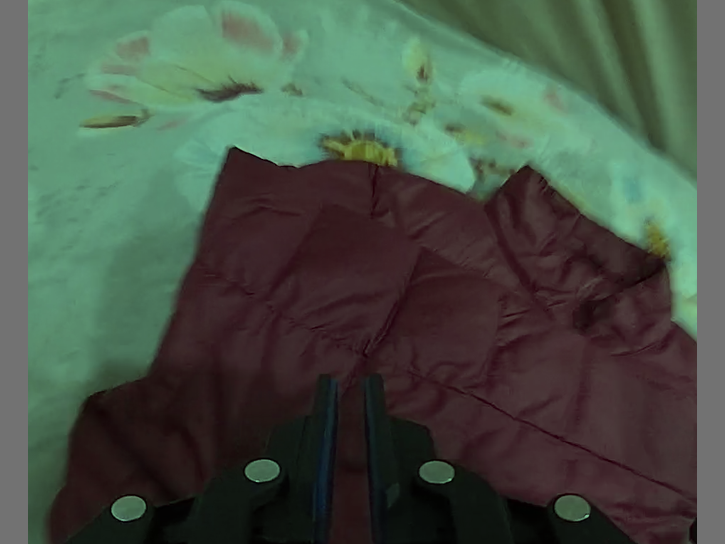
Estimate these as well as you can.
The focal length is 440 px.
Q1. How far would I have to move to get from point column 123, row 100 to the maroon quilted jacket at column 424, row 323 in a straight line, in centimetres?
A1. Approximately 29.6 centimeters.

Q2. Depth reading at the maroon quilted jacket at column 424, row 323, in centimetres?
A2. 21.0 centimeters, roughly.

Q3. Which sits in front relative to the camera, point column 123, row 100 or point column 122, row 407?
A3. That would be point column 122, row 407.

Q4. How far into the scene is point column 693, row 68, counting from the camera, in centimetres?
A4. Its depth is about 35.4 centimeters.

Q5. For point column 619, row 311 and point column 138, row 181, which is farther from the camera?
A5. Probably point column 619, row 311.

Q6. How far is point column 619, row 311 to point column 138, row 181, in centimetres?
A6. Approximately 36.8 centimeters.

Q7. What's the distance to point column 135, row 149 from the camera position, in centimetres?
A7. About 28.1 centimeters.

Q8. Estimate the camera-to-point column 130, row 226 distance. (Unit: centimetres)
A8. Its depth is about 24.5 centimeters.

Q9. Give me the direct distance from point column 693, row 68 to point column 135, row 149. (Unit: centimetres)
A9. Around 56.2 centimeters.

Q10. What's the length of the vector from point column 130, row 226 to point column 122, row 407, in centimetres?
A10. Estimated: 12.9 centimeters.

